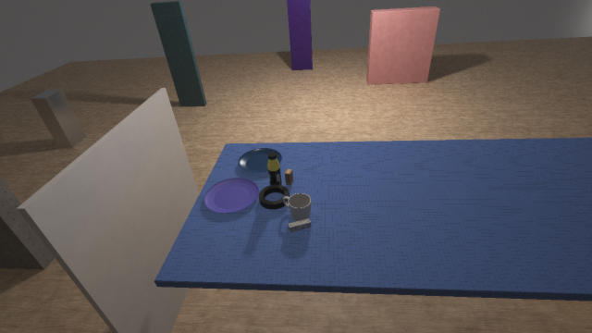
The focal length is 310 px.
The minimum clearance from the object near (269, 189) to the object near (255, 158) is 4 inches.
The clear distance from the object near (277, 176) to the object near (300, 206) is 4 inches.
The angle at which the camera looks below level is 34 degrees.
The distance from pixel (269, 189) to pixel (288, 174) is 3 inches.
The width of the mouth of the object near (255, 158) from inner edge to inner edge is 7 inches.
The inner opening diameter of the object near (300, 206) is 3 inches.
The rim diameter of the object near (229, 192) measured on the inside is 8 inches.
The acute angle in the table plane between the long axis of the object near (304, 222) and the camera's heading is 76 degrees.
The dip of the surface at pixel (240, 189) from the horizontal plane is 2 degrees.
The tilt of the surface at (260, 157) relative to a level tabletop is 2 degrees.
